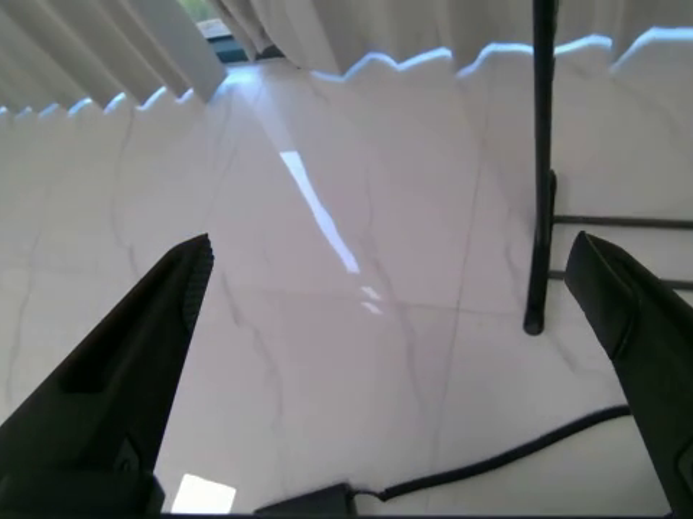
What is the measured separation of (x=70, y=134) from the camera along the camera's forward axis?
6.301 feet

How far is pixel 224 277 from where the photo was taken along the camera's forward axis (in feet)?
4.341

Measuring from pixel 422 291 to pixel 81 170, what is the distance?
4.686 feet

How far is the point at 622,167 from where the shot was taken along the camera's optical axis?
3.580 feet

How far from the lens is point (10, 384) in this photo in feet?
4.549

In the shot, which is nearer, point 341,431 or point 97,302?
point 341,431

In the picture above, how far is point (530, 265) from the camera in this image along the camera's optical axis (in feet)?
3.382

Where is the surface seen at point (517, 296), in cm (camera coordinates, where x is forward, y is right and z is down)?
(103.3, 37.9, 8.2)

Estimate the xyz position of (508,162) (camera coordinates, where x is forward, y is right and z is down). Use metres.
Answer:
(1.201, 0.418, -0.250)

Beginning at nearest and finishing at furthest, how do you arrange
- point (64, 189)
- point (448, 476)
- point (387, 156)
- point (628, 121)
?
point (448, 476) < point (628, 121) < point (387, 156) < point (64, 189)

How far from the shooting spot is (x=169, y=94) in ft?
6.054

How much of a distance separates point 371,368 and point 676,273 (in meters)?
0.666

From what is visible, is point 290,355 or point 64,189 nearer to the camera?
point 290,355

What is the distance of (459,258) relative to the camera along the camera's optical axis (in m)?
1.122

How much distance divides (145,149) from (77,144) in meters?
0.365

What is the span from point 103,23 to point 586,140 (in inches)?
62.96

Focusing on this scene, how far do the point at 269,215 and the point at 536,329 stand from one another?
2.615 feet

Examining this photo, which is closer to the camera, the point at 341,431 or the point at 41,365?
the point at 341,431

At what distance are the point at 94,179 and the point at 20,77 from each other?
64.3 centimetres

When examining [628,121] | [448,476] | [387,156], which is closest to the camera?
[448,476]

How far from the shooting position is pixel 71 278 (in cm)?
152.1

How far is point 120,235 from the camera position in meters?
1.548

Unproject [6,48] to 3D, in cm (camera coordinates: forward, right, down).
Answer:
(180.0, -130.2, -81.1)
